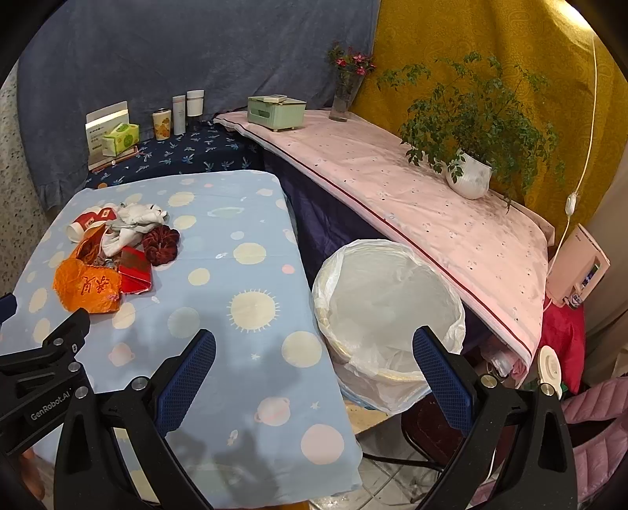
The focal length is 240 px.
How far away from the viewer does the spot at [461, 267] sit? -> 40.1 centimetres
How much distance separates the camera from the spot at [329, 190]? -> 56.1 centimetres
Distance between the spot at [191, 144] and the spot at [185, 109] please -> 25.7 centimetres
